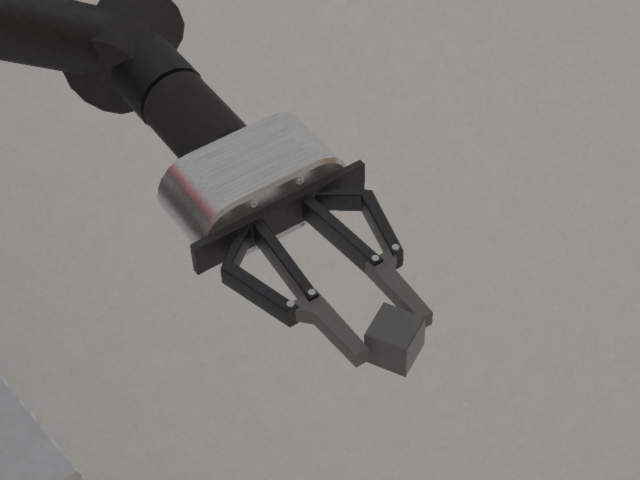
line length the spot at pixel x=272, y=247 to the spot at pixel x=256, y=34 (cm) ... 155.0
sensor-to-spot at pixel x=272, y=247 distance (cm) ... 74.0
the spot at pixel x=164, y=318 vs the block at x=395, y=339 nearer camera ... block at x=395, y=339
measured depth of the spot at pixel x=176, y=209 (cm) ... 76.2
the spot at pixel x=234, y=246/the spot at pixel x=256, y=34 farther from lens ... spot at pixel x=256, y=34
camera range to the spot at pixel x=240, y=254 (cm) ... 74.7
the spot at pixel x=250, y=198–the block at x=395, y=339 distance (cm) ... 13.2
the spot at pixel x=250, y=198 camera range (cm) ... 74.7
